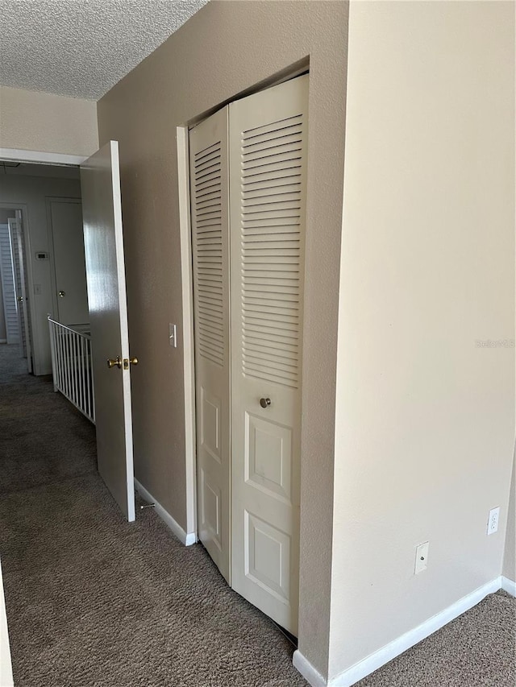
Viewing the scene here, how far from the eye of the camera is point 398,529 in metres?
1.71

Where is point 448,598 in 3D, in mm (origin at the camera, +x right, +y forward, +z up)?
(764, 1955, -1024)

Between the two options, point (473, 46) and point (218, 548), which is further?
point (218, 548)

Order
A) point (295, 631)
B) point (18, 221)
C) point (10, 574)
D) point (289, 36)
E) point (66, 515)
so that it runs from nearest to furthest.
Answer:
point (289, 36) < point (295, 631) < point (10, 574) < point (66, 515) < point (18, 221)

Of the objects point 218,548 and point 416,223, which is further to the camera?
point 218,548

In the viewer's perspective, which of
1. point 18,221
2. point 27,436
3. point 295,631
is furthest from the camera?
point 18,221

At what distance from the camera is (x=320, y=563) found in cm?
159

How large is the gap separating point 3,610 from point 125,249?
2264mm

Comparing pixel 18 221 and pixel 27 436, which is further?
pixel 18 221

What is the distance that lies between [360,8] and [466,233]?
0.78 metres

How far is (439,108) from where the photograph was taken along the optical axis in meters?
1.52

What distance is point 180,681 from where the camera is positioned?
1.68m

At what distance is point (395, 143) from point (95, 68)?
72.2 inches

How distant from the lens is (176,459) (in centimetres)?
254

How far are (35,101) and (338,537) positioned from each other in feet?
9.38

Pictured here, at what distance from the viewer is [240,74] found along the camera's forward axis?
174cm

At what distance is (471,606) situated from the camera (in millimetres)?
2041

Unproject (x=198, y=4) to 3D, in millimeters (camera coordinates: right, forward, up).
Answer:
(-230, 1893, 1316)

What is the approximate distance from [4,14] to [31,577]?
2.39 metres

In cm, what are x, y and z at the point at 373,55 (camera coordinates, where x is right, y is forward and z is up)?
(32, 133, 79)

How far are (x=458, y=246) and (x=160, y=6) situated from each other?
1.46 metres

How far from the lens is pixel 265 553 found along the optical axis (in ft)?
6.31

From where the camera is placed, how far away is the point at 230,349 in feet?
6.43
